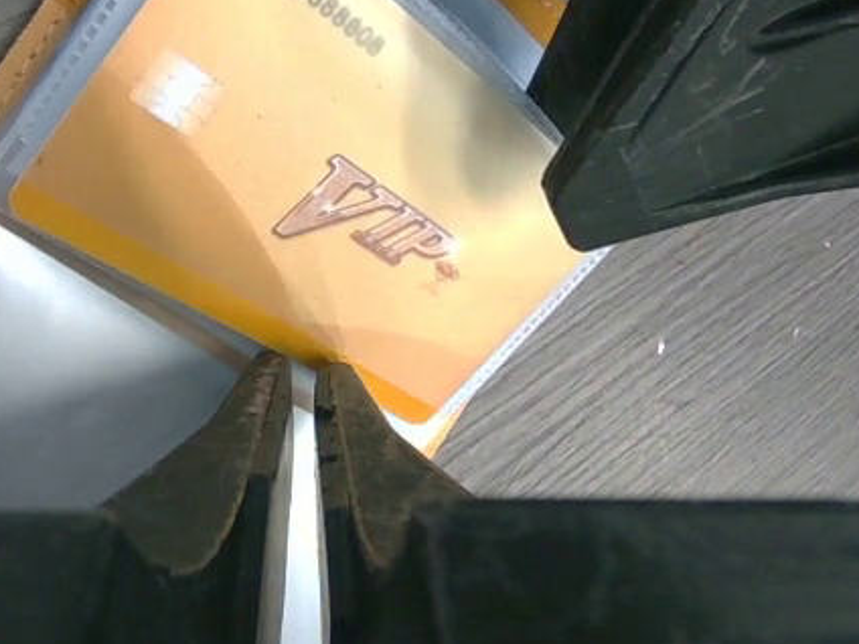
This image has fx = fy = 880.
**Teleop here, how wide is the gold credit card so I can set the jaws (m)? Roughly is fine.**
0.06

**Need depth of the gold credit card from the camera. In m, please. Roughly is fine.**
0.13

